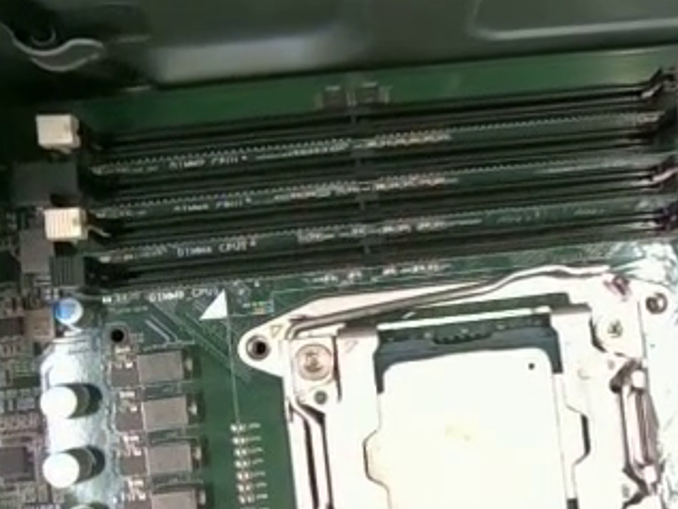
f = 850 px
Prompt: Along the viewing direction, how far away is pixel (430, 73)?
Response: 20.5 cm.

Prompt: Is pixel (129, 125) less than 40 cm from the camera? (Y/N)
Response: Y.

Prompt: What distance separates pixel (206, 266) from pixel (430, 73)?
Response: 7.0 cm.

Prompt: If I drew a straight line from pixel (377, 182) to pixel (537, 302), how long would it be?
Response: 4.7 cm.

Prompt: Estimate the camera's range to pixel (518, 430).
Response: 18.5 cm.

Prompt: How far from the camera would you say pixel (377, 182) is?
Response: 20.1 cm.

